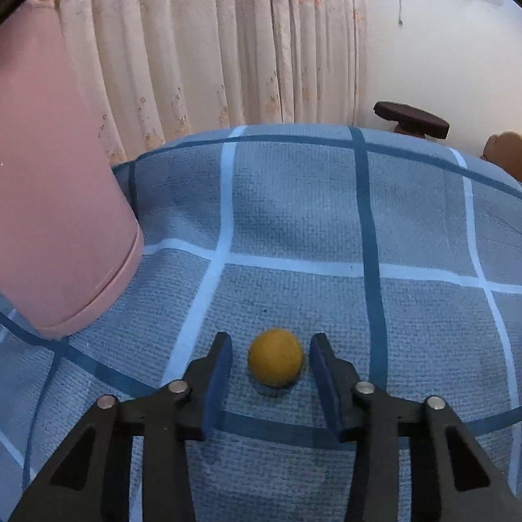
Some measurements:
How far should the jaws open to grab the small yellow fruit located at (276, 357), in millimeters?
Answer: 26 mm
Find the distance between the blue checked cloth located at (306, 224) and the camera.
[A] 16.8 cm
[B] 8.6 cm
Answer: [A] 16.8 cm
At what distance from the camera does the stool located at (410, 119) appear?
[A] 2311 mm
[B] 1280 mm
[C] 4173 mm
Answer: [B] 1280 mm
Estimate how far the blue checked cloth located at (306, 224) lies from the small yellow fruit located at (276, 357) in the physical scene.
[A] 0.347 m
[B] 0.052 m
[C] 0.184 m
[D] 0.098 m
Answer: [D] 0.098 m
